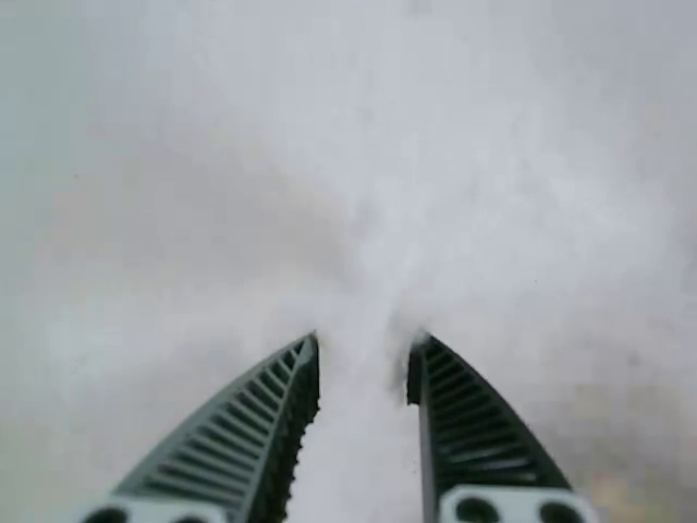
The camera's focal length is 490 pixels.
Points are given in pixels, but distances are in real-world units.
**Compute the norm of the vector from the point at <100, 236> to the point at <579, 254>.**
5.8 inches

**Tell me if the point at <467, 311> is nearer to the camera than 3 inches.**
Nope

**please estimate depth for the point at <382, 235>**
6.0 inches

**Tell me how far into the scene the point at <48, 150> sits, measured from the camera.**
5.7 inches

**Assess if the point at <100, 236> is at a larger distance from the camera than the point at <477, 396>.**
Yep

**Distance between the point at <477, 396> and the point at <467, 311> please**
2.1 inches

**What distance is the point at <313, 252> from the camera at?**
6.0 inches

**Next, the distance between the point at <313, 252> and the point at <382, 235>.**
0.9 inches

